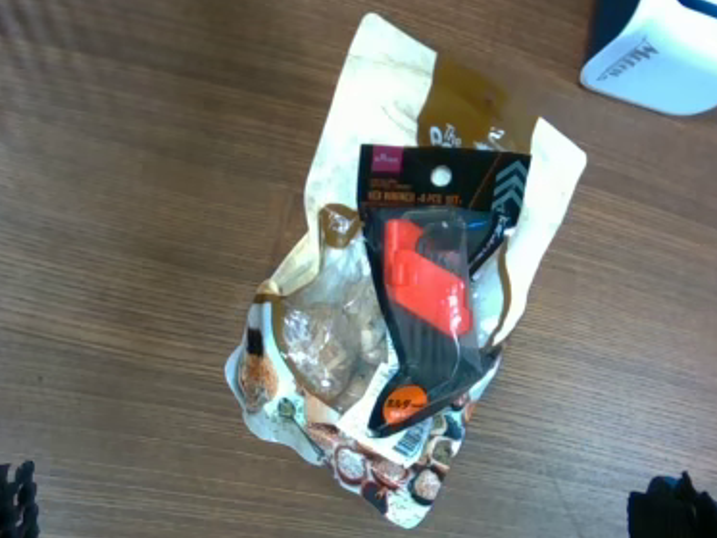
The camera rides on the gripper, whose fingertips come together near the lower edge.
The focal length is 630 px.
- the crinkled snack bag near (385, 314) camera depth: 293 millimetres
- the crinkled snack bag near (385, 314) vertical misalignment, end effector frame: 65 millimetres down
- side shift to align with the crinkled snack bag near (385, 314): 27 millimetres right
